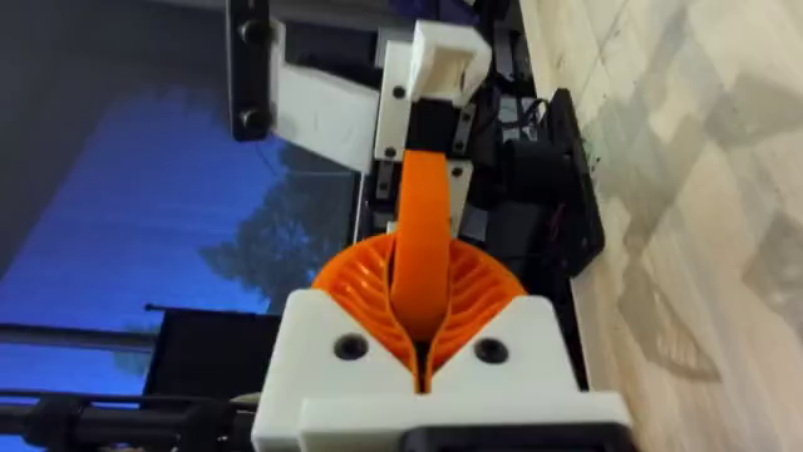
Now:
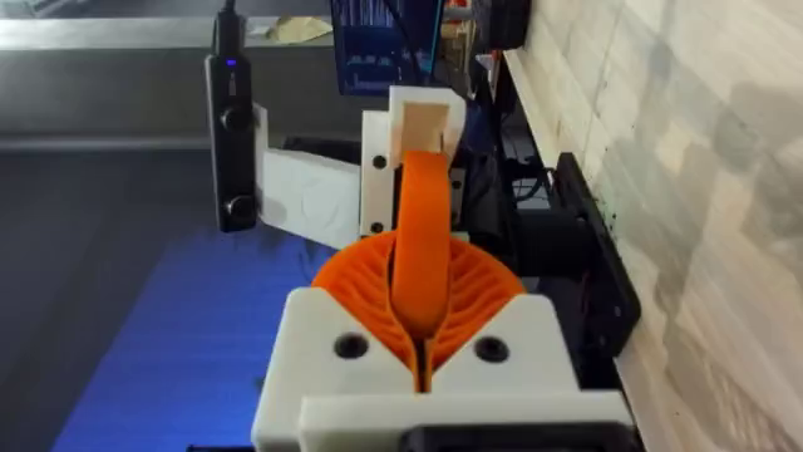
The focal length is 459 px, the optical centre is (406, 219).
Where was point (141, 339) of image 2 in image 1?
[89, 202]
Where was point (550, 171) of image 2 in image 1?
[542, 102]
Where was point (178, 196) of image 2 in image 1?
[126, 53]
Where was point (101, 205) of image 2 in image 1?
[34, 50]
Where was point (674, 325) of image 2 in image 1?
[635, 265]
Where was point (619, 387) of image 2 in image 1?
[570, 302]
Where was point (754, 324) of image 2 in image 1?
[698, 273]
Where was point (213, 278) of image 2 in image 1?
[166, 148]
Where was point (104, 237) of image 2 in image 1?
[41, 89]
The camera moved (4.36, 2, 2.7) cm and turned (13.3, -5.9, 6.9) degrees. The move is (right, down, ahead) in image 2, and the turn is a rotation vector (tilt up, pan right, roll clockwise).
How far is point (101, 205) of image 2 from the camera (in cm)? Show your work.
In image 1: (34, 50)
Lens distortion: small
Corrected for the turn = (34, 50) rotated by (-13.3, 5.9, -6.9) degrees = (111, 208)
Shift in x = 111 - 101 = 10 px
Pixels from centre = 111 - 406 = -295 px
Depth = (focal length * move right - pixels from centre * move ahead) / shift = (459 * 4.36 - (-295) * 2.7) / 10 = (2001.24 - (-796.5)) / 10 = 2797.74 / 10 = 279.8 cm
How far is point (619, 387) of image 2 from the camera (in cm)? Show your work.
In image 1: (570, 302)
Lens distortion: small
Corrected for the turn = (570, 302) rotated by (-13.3, 5.9, -6.9) degrees = (656, 399)
Shift in x = 656 - 619 = 37 px
Pixels from centre = 656 - 406 = 250 px
Depth = (focal length * move right - pixels from centre * move ahead) / shift = (459 * 4.36 - 250 * 2.7) / 37 = (2001.24 - 675) / 37 = 1326.24 / 37 = 35.8 cm
